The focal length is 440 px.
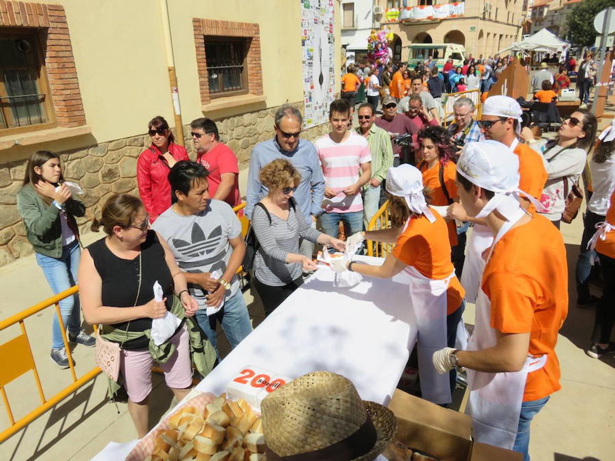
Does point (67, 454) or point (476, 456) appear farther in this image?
point (67, 454)

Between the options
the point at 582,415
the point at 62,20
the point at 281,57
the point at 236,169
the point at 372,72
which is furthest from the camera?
the point at 372,72

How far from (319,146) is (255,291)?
1.85 metres

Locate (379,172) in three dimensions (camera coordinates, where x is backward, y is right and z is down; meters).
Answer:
(-5.55, 0.91, -0.73)

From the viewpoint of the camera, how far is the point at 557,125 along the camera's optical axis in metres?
13.4

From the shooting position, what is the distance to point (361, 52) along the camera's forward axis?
30.4 meters

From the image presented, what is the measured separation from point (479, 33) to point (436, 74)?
103 feet

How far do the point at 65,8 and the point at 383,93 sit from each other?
13.3 m

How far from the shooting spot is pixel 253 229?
10.9ft

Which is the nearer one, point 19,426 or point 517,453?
point 517,453

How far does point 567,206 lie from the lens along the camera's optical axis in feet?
14.7

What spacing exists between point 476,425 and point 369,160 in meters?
3.30

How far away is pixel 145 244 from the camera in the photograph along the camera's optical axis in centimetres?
267

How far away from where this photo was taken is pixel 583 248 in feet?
14.9

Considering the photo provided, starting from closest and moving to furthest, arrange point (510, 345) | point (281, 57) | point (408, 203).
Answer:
1. point (510, 345)
2. point (408, 203)
3. point (281, 57)

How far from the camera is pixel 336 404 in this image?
1.12 m

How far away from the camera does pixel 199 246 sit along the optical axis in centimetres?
304

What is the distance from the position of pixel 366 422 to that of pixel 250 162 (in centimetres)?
331

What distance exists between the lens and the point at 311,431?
1069mm

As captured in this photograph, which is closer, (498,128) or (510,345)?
(510,345)

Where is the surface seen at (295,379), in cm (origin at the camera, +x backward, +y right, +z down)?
(-131, -3, 45)

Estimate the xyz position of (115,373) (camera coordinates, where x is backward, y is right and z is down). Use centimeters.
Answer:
(-260, -114, 85)

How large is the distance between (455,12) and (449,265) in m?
47.9
